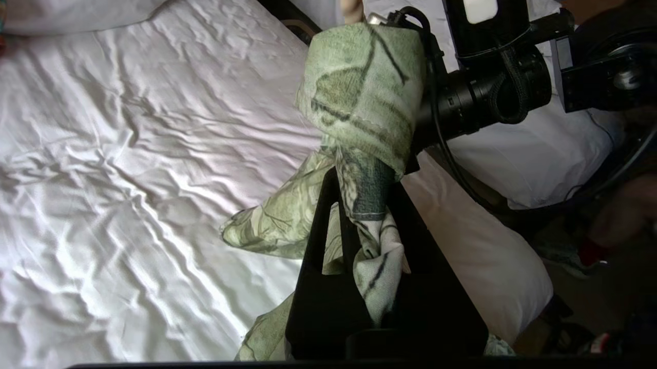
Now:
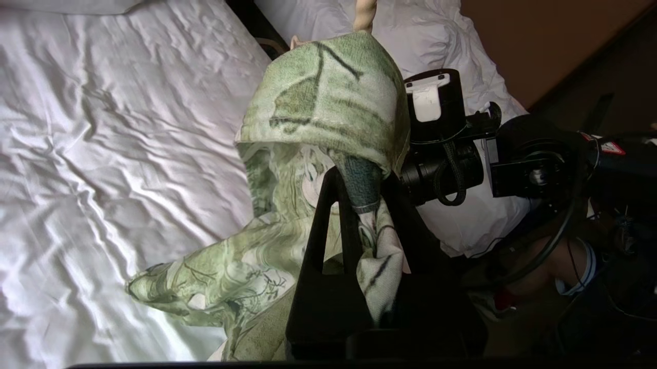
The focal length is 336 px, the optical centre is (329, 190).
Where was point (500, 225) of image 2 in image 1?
[576, 172]
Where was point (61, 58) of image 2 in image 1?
[98, 73]
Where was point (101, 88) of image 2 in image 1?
[137, 95]
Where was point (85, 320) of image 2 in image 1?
[156, 317]
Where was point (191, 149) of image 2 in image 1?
[230, 139]
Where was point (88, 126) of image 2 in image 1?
[130, 133]
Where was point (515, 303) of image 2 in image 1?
[604, 256]
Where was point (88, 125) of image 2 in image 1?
[131, 132]
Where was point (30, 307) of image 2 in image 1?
[107, 310]
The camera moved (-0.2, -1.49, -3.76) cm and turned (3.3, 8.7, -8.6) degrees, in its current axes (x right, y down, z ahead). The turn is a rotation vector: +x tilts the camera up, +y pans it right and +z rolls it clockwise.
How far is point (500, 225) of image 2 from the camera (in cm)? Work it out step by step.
Match in image 1: (576, 172)
Lens distortion: small
Corrected for the turn = (576, 172) rotated by (-3.3, -8.7, 8.6) degrees = (504, 222)
Disparity in x = 504 - 500 = 4 px, too small to triangulate
Estimated depth ~ 112.5 cm
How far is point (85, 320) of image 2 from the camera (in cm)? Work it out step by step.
Match in image 1: (156, 317)
Lens distortion: small
Corrected for the turn = (156, 317) rotated by (-3.3, -8.7, 8.6) degrees = (59, 319)
Disparity in x = 59 - 85 = -26 px
Pixels from centre = 59 - 329 = -270 px
Depth = (focal length * move right - pixels from centre * move ahead) / disparity = (336 * (-0.2) - (-270) * (-3.76)) / (-26) = (-67.2 - 1015.2) / (-26) = -1082.4 / (-26) = 41.6 cm
